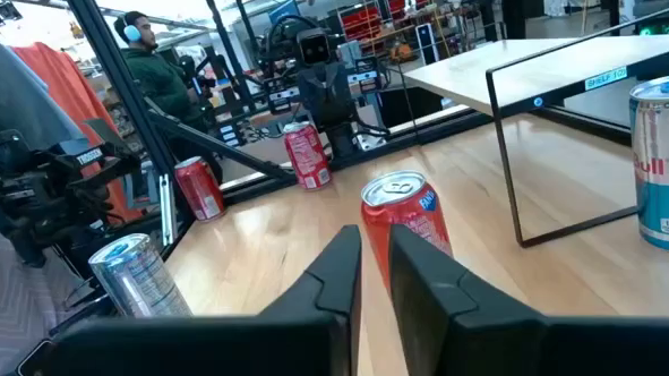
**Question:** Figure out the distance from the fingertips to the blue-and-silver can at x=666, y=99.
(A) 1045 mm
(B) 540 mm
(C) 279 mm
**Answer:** (C) 279 mm

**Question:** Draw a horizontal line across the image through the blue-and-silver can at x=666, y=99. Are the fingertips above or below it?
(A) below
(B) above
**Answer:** (A) below

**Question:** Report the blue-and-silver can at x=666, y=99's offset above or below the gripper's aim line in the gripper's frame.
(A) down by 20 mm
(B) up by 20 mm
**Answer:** (B) up by 20 mm

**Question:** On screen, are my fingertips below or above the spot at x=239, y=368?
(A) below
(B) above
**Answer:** (B) above

